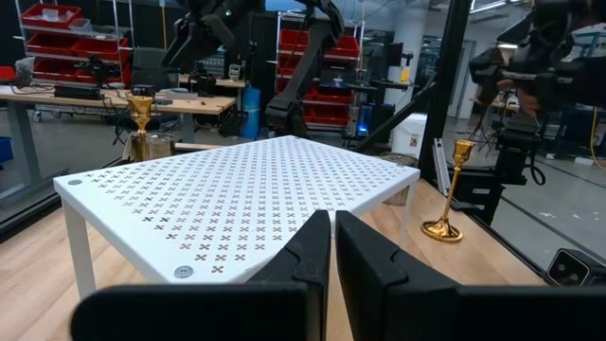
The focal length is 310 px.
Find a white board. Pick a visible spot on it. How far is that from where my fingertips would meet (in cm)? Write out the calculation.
Where the fingertips would meet: at (334, 227), depth ~ 11.0 cm
White board: at (245, 189), depth ~ 27.8 cm
Ahead = object depth - fingertip depth = 27.8 - 11.0 = 16.8 cm
Right of the fingertips ~ -6.4 cm
Down from the fingertips ~ -0.4 cm
Distance = sqrt(ahead**2 + right**2 + down**2) = sqrt(16.8**2 + (-6.4)**2 + (-0.4)**2) = 18.0 cm
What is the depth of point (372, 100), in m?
3.45
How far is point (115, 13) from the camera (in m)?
3.16
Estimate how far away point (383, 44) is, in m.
3.90
